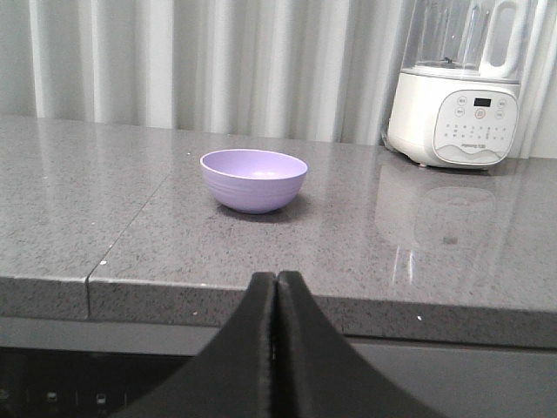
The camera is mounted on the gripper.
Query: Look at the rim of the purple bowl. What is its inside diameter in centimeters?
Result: approximately 13 cm
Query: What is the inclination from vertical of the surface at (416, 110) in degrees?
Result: approximately 1 degree
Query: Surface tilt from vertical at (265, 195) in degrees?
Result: approximately 23 degrees
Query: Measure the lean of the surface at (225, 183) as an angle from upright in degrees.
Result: approximately 16 degrees
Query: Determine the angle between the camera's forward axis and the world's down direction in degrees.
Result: approximately 69 degrees
